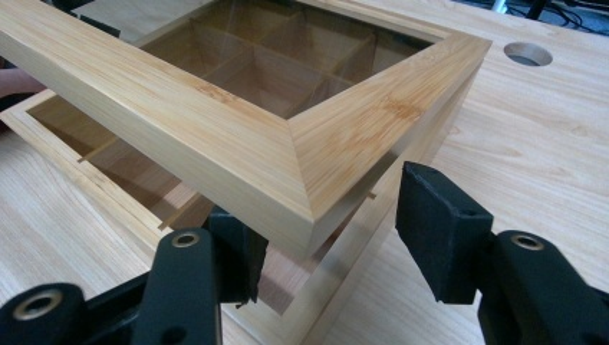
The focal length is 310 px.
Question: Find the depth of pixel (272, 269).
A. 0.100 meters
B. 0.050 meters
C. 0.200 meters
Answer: C

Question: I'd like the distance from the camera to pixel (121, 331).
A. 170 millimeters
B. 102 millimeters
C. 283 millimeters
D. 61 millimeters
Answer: D

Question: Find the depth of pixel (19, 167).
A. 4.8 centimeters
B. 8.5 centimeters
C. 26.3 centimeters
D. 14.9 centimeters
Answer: C

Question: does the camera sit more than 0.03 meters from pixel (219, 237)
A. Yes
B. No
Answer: A

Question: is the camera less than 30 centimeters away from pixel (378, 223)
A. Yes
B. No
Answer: A

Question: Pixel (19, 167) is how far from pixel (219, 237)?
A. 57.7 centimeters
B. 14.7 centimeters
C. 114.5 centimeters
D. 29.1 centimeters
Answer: D

